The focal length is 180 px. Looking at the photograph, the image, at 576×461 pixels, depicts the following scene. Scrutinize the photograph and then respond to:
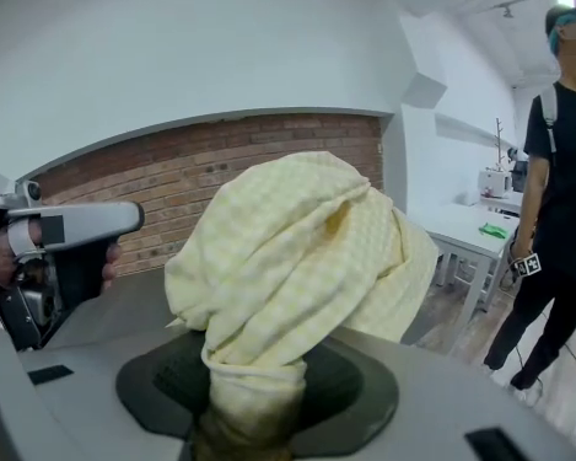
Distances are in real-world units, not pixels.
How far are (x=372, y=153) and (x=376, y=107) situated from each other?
0.30 metres

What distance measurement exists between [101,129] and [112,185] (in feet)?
0.91

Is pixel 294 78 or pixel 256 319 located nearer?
pixel 256 319

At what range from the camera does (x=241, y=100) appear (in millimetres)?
673

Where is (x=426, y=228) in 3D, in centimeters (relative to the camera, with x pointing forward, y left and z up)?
(91.7, -75.8, 1.2)

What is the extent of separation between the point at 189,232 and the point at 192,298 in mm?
890

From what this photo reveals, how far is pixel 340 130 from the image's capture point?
3.366 feet

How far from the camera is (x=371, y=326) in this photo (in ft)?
0.32

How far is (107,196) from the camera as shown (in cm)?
64.4

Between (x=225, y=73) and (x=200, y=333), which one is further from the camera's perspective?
(x=225, y=73)

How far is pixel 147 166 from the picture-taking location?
697 millimetres

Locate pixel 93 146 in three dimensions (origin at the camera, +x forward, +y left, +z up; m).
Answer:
(0.499, 0.819, 0.367)

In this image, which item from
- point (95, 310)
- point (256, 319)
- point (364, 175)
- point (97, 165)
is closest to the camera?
point (256, 319)

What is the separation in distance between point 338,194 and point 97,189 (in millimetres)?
1091

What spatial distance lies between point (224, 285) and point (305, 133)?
40.96 inches

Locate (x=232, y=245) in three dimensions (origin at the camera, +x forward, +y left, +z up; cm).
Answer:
(8.1, 2.5, -0.7)

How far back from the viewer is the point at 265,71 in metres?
0.68

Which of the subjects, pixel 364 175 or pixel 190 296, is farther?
pixel 364 175

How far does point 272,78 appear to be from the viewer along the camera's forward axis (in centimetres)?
69.2

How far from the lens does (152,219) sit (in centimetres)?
76.3

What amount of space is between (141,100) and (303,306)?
36.40 inches

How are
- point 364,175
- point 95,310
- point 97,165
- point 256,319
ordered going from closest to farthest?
1. point 256,319
2. point 95,310
3. point 97,165
4. point 364,175

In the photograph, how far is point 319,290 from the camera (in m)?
0.08
